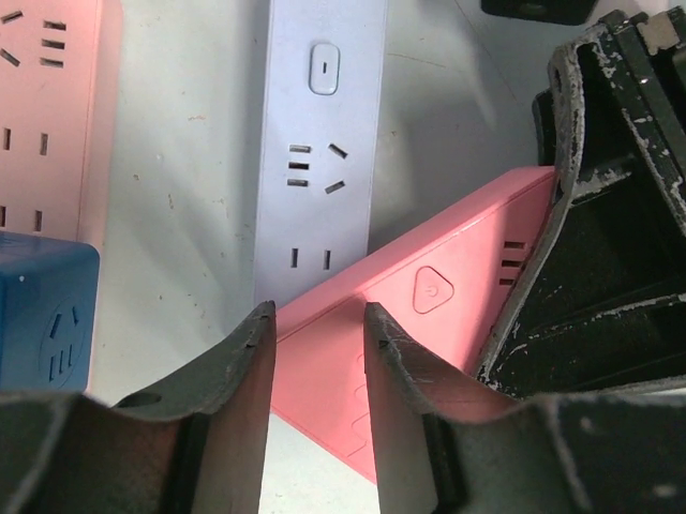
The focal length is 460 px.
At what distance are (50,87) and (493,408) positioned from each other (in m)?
0.17

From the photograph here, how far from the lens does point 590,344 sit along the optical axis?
0.476 ft

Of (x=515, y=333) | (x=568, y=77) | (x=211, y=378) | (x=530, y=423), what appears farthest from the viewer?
(x=515, y=333)

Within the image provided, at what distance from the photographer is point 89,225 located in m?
0.17

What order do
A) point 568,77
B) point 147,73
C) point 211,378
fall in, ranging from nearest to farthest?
point 211,378
point 568,77
point 147,73

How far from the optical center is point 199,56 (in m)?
0.19

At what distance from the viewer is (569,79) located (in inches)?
5.15

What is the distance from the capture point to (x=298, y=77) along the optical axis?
0.640 feet

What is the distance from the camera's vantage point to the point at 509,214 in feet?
0.51

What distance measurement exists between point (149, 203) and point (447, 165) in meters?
0.13

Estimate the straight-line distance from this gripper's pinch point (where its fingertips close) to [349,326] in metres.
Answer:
0.01

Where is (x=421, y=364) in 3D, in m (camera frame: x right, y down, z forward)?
(0.016, 0.022, 0.095)

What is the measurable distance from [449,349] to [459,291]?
0.02 m

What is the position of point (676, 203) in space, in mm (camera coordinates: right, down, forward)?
(89, -14, 125)

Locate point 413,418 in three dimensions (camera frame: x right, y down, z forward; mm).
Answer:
(10, 23, 66)

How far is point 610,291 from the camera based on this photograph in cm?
14.4

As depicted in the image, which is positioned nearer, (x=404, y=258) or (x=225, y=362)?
(x=225, y=362)

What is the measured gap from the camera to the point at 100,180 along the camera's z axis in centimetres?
17.7

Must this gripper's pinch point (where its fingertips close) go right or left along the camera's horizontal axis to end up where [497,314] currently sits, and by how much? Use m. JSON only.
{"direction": "right", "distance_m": 0.061}

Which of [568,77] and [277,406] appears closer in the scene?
[568,77]

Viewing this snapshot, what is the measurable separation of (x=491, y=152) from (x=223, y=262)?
13.0cm

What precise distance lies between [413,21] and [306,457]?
0.665 ft

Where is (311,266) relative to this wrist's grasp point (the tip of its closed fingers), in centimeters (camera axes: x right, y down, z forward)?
(-0.6, -1.5, 5.3)

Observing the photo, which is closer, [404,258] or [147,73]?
[404,258]

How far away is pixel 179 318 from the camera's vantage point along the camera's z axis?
0.20m

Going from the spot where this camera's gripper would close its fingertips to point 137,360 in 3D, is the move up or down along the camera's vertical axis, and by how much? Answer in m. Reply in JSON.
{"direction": "down", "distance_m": 0.027}

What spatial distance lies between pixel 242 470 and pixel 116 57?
6.64 inches
